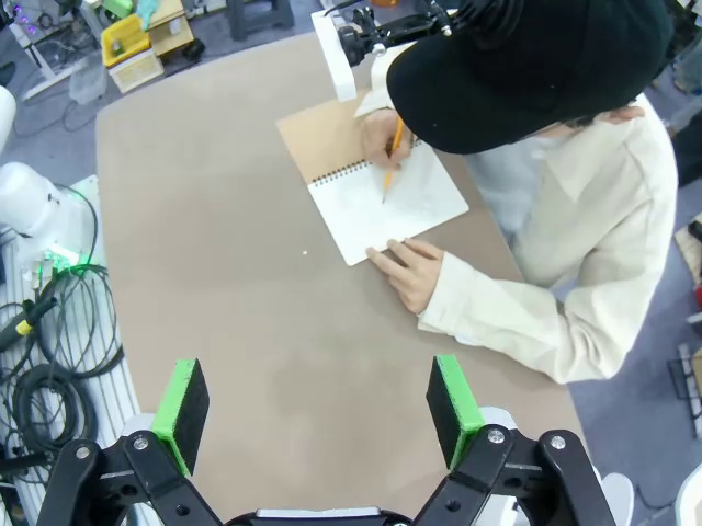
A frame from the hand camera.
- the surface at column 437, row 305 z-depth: 49.1 centimeters
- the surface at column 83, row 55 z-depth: 172.6 centimeters
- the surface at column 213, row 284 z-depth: 54.3 centimeters
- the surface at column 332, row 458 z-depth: 48.4 centimeters
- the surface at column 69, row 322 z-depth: 65.3 centimeters
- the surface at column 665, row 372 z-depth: 138.2 centimeters
